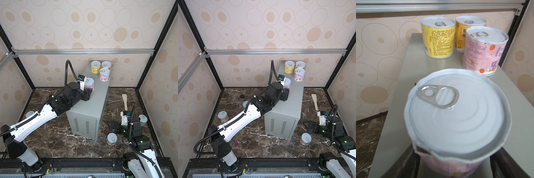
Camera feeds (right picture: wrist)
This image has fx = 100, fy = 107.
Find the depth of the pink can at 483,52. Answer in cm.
Around 16.6 centimeters

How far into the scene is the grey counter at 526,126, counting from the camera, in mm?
Around 131 millimeters

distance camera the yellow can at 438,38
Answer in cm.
Around 20.6 centimeters

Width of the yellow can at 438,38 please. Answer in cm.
Around 7.0 centimeters

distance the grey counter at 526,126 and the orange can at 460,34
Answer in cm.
Around 21.2 centimeters

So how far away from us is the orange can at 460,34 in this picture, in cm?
Around 23.4 centimeters

